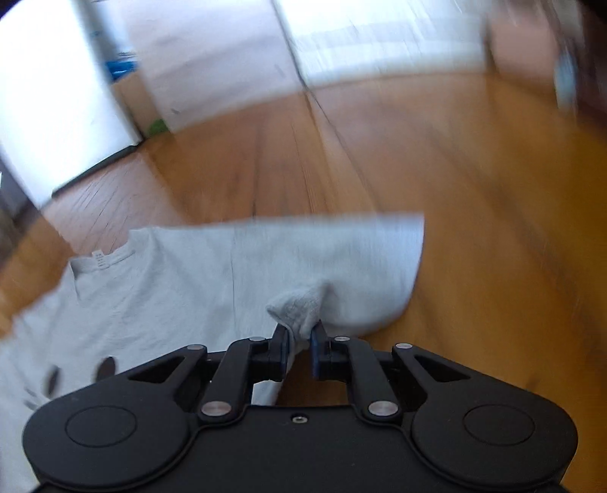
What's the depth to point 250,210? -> About 13.0 inches from the camera.
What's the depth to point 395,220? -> About 9.8 inches from the camera.
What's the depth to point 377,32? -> About 24.6 inches from the camera.
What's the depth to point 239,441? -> About 1.9 inches from the camera.
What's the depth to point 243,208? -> About 13.3 inches from the camera.
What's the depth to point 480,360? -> About 5.8 inches from the camera.
